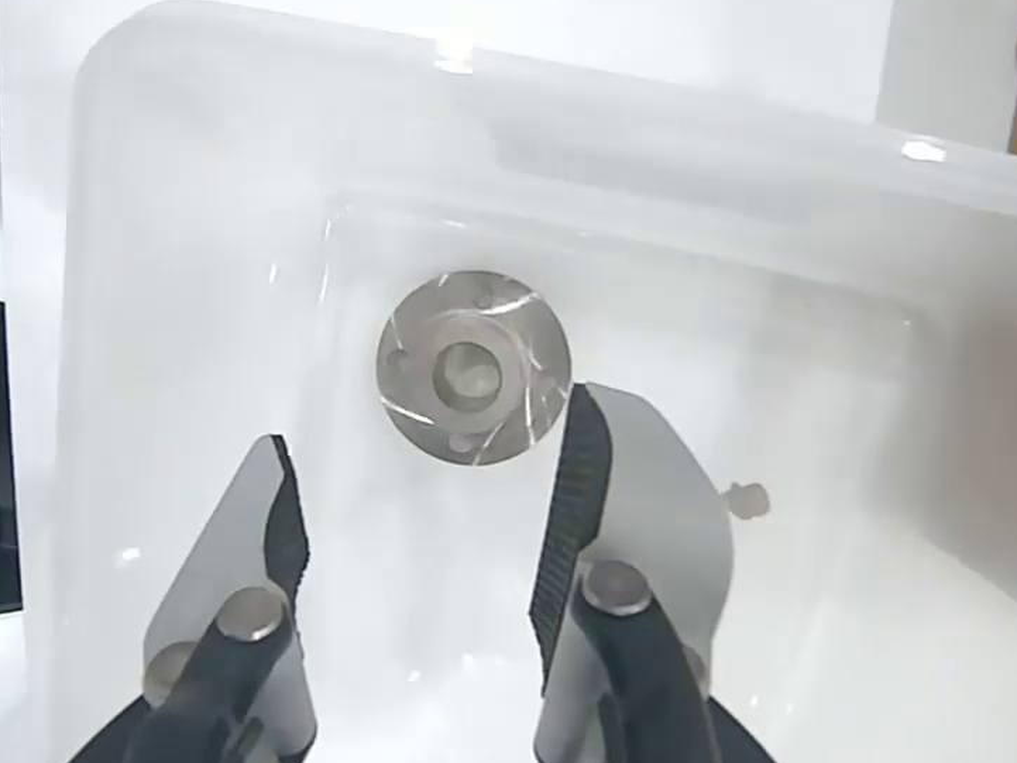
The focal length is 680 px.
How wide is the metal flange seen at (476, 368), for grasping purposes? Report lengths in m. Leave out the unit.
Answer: 0.057
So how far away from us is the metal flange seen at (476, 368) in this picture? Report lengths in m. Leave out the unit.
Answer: 0.195
